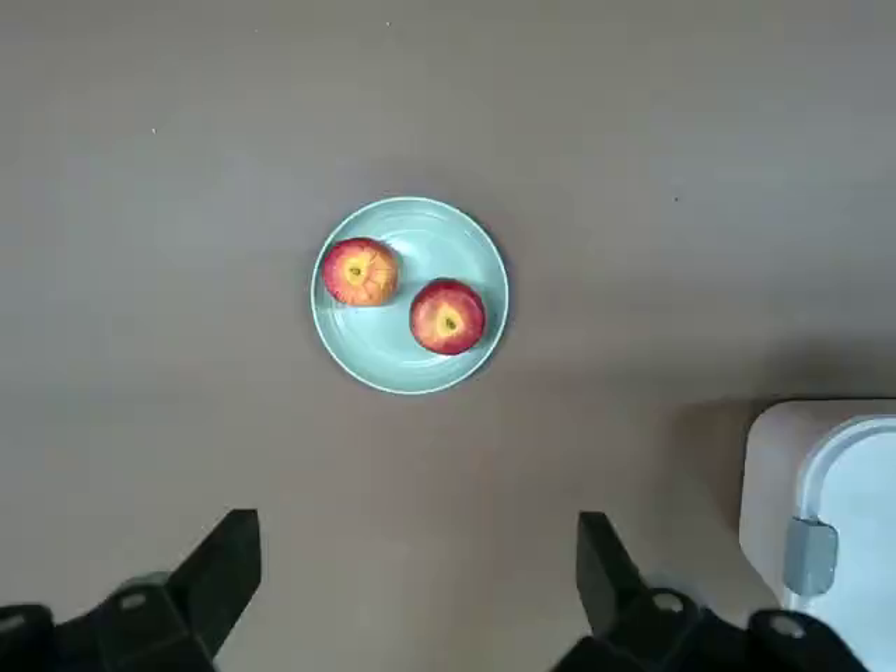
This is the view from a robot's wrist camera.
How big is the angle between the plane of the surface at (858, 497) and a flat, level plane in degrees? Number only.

2

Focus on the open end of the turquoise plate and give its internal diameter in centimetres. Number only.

18.8

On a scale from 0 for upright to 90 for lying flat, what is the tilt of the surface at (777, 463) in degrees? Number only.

11

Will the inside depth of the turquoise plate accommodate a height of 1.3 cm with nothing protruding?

yes

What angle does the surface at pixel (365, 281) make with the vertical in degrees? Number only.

86

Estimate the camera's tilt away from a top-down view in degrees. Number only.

9

